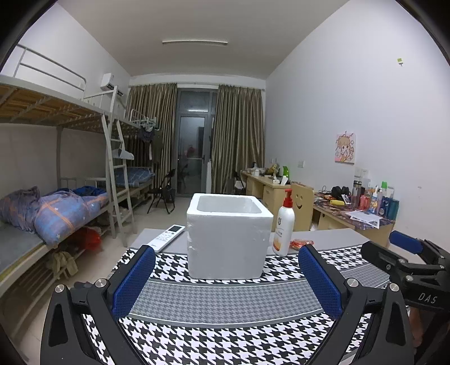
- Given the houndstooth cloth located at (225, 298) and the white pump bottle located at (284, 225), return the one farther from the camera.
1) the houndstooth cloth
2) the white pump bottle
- 2)
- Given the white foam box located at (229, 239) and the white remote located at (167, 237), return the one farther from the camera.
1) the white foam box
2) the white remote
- 2)
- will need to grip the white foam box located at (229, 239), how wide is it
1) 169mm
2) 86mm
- 1)
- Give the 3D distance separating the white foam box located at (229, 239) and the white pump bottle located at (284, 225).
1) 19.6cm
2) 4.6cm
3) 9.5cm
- 1)
